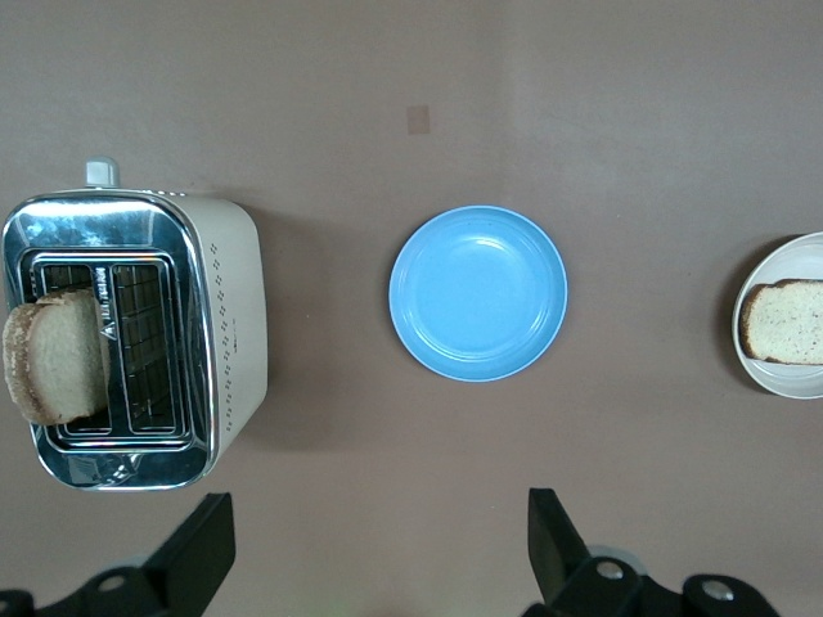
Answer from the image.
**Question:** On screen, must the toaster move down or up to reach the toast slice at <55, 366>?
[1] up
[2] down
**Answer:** [2] down

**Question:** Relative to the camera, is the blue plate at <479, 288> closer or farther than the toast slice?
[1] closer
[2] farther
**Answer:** [2] farther

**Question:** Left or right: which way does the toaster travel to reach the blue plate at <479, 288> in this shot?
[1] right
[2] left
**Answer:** [1] right

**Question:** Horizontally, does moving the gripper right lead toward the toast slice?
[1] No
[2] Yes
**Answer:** [1] No

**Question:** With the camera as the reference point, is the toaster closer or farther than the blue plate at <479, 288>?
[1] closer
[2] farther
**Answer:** [1] closer

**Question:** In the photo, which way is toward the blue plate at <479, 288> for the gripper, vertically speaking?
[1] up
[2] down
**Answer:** [1] up

